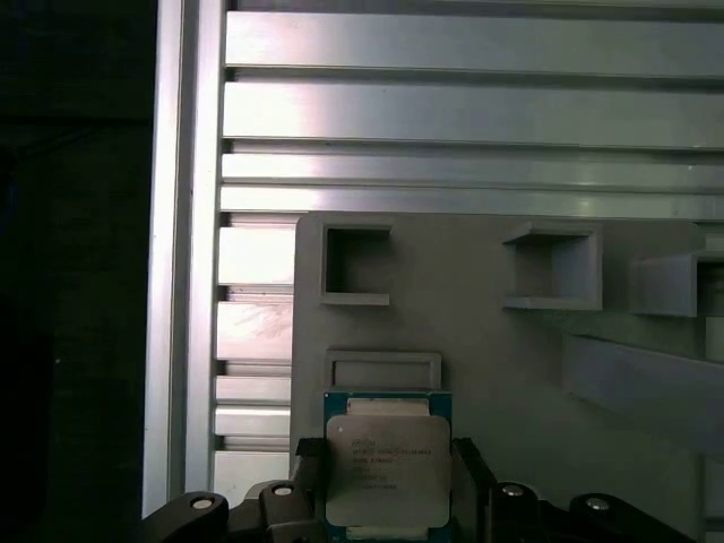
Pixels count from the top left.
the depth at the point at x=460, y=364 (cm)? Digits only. 23.3
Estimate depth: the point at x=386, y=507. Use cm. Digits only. 15.1
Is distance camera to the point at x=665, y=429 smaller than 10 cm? No.
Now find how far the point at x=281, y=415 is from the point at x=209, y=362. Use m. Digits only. 0.048
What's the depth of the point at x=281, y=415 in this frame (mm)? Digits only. 239
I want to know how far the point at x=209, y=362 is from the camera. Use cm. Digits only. 24.0
